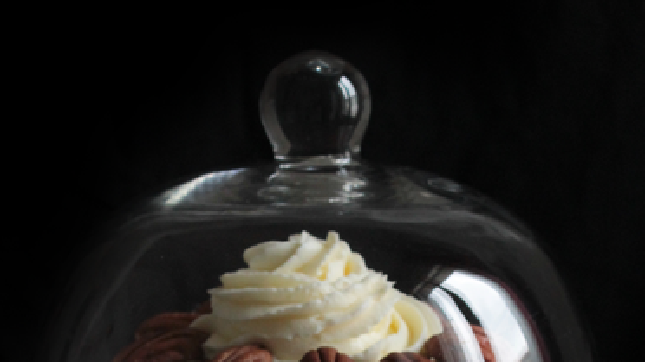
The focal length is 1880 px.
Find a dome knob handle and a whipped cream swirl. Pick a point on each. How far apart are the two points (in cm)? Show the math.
Dome knob handle: at (314, 111), depth ≈ 66.1 cm
Whipped cream swirl: at (314, 305), depth ≈ 61.1 cm
Difference across the image ≈ 7.2 cm
Depth difference = 66.1 - 61.1 = 5.0 cm
Straight-line distance = √(difference across the image² + depth difference²) = √(7.2² + 5.0²) = 8.8 cm
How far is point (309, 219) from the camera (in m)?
0.655
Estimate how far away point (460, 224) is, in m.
0.666
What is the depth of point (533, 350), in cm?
65.9
